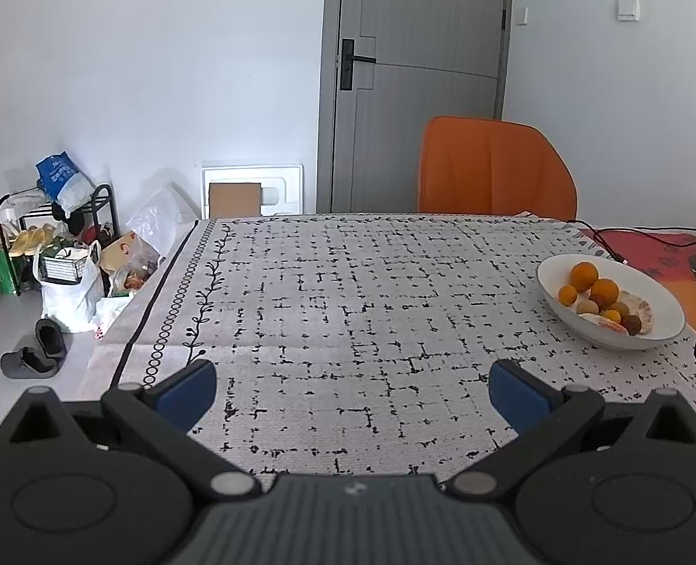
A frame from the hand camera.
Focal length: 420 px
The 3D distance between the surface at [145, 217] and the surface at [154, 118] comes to 46 centimeters.
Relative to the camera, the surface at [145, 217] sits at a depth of 162 centimeters.
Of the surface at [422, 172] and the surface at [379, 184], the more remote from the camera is the surface at [379, 184].
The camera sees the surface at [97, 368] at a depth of 32 centimeters.
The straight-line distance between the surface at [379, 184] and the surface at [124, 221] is 126 centimeters.
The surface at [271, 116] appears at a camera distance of 169 centimeters.
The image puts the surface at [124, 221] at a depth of 180 centimeters.
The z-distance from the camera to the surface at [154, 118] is 160 centimeters.
